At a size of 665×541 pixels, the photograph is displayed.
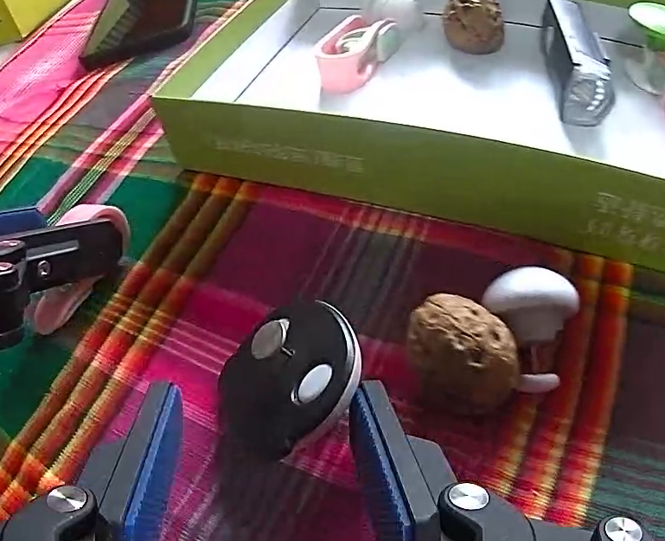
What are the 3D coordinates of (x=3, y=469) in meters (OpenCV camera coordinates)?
(-0.101, 0.064, 0.135)

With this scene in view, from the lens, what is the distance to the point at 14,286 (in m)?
0.11

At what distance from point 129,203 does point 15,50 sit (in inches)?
11.18

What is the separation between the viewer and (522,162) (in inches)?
5.41

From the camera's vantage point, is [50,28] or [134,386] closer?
[134,386]

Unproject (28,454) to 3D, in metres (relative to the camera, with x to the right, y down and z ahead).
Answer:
(-0.092, 0.058, 0.138)

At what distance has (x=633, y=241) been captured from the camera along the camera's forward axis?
141 millimetres

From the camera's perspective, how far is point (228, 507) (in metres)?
0.12

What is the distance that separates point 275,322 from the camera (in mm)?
127

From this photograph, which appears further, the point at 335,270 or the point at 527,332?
the point at 335,270

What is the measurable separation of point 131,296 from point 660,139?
8.21 inches

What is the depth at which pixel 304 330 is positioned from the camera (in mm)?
123

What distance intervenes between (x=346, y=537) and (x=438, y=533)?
1.88 inches

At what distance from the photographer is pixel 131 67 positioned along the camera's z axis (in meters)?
0.28

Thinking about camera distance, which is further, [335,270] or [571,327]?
[335,270]

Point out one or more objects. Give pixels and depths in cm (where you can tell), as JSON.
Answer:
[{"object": "green box", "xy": [438, 167], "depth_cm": 15.2}, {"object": "walnut", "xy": [463, 353], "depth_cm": 11.4}, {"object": "black round disc", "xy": [290, 379], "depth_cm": 11.8}, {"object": "clip", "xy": [121, 223]}]

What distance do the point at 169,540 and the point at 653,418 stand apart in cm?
13.0

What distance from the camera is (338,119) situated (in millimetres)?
153
